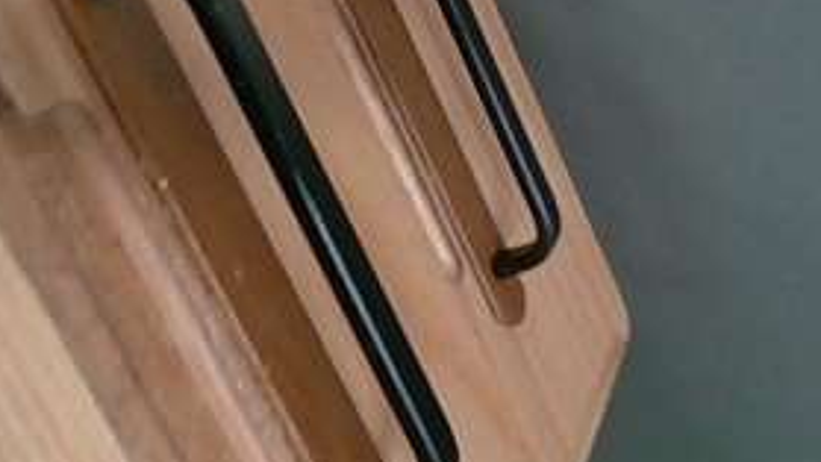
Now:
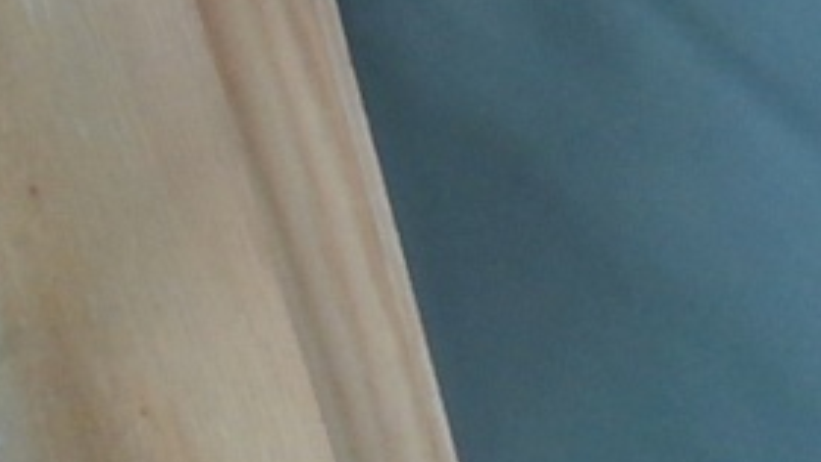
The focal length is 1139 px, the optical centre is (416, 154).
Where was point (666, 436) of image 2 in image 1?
[752, 176]
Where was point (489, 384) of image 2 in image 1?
[612, 174]
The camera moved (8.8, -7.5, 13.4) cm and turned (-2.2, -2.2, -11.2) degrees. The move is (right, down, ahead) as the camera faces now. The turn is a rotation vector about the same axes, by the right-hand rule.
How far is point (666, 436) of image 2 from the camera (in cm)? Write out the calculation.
In image 1: (752, 176)
Lens distortion: small
Without the rotation = (752, 176) rotated by (2.2, 2.2, 11.2) degrees = (793, 202)
Parallax in y = 202 - 436 = -234 px
Pixels from centre = 202 - 154 = 48 px
Depth = (focal length · move down - pixels from centre · move ahead) / parallax = (1139 · (-7.5) - 48 · 13.4) / (-234) = (-8542.5 - 643.2) / (-234) = -9185.7 / (-234) = 39.3 cm
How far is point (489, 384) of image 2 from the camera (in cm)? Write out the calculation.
In image 1: (612, 174)
Lens distortion: small
Without the rotation = (612, 174) rotated by (2.2, 2.2, 11.2) degrees = (654, 173)
Parallax in y = 173 - 384 = -211 px
Pixels from centre = 173 - 154 = 19 px
Depth = (focal length · move down - pixels from centre · move ahead) / parallax = (1139 · (-7.5) - 19 · 13.4) / (-211) = (-8542.5 - 254.6) / (-211) = -8797.1 / (-211) = 41.7 cm
